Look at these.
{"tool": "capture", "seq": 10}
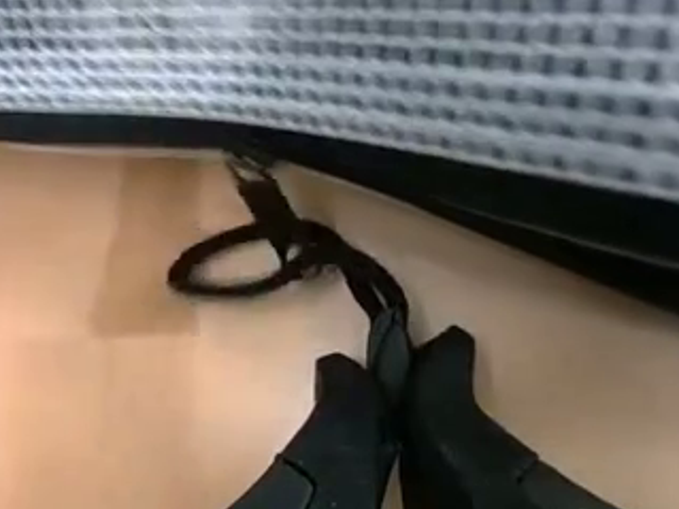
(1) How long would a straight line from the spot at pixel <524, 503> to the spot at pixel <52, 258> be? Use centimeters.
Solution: about 9.4cm
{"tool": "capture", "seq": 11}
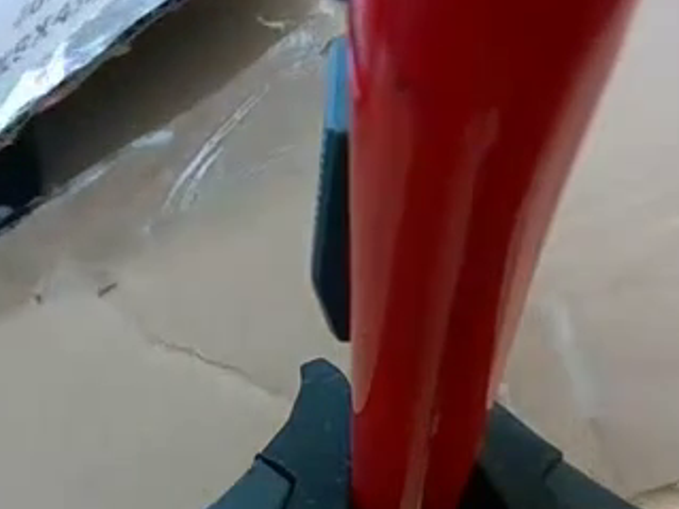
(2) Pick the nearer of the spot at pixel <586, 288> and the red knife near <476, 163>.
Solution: the red knife near <476, 163>
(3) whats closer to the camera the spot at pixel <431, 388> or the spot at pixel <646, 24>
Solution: the spot at pixel <431, 388>
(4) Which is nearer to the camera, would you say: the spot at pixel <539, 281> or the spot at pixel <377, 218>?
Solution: the spot at pixel <377, 218>
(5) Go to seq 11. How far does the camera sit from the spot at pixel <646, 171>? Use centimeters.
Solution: about 27.0cm
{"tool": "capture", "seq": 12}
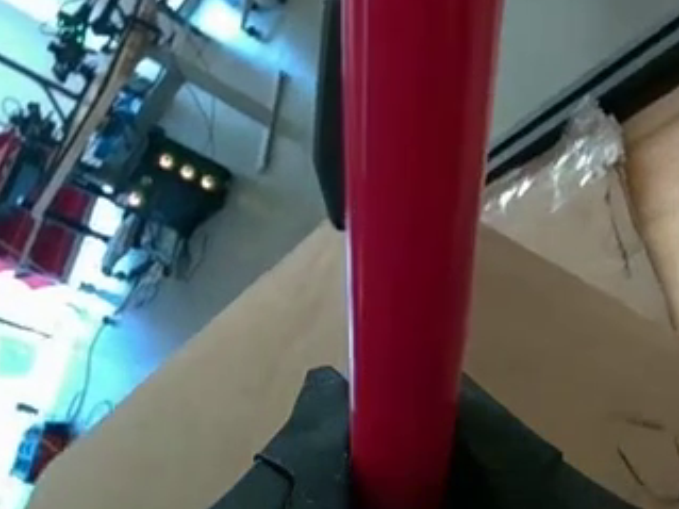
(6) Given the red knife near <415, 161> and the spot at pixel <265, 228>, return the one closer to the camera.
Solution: the red knife near <415, 161>
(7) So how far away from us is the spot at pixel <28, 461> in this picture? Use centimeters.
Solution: about 345.8cm
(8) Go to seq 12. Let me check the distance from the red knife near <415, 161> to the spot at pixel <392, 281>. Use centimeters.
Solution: about 1.1cm
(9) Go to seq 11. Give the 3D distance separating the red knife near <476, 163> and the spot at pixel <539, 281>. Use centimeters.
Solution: about 23.3cm
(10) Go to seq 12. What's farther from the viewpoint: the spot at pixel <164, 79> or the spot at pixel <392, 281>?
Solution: the spot at pixel <164, 79>
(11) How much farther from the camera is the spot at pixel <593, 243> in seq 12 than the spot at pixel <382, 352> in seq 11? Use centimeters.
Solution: 22.9cm
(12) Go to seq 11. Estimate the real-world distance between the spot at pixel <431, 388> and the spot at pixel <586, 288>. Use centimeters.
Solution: about 21.7cm
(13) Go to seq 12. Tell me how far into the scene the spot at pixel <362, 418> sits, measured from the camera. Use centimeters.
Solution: about 6.7cm
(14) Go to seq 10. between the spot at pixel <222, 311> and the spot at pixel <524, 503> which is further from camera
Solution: the spot at pixel <222, 311>
